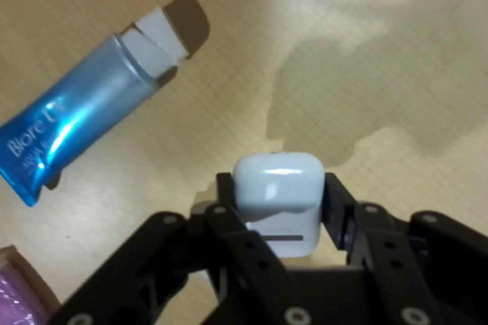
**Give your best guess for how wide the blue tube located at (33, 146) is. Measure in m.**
Roughly 0.040 meters.

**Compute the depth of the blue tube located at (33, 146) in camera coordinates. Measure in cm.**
I'd say 20.8 centimeters.

